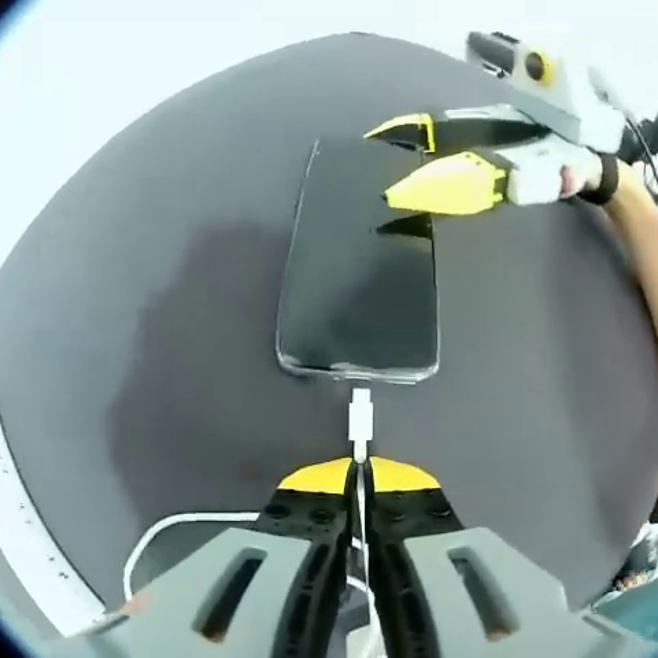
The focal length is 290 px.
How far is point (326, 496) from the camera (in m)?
0.078
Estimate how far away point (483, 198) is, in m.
0.118
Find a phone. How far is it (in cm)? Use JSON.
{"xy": [357, 318], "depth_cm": 14.3}
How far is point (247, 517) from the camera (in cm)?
11.0
